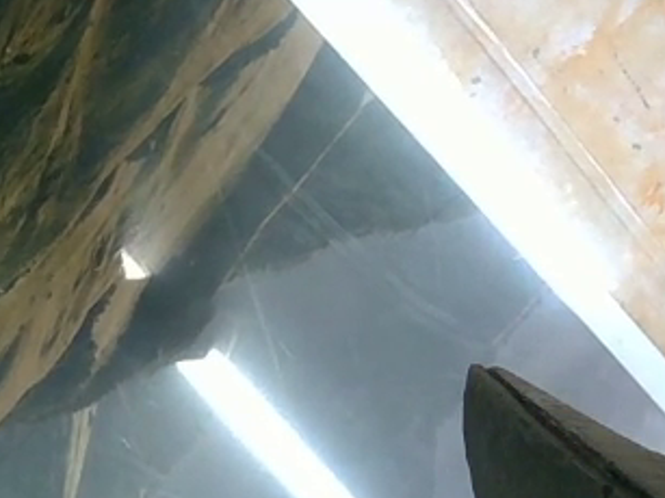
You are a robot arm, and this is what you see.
Tell me how far into the scene pixel column 243, row 35 sits, measured from the camera. No need to be exact.
~0.28 metres

Where along the depth axis is pixel column 466, row 89, counting from the camera? No need to be exact.
~0.31 metres

Quick one: depth of pixel column 449, row 161? No need to be exact.
~0.30 metres

How far off is pixel column 319, row 486 from whoever took this picture? No need to be exact.
~0.30 metres

How much distance separates the camera from pixel column 109, row 252? No need to be exact.
~0.27 metres

How far away does pixel column 406, row 466 sit from the point where this was shot? No need to be exact.
~0.31 metres

Estimate, in the real 3D scene, the distance from pixel column 466, row 89 to pixel column 319, row 486. No need to be exact.
~0.13 metres

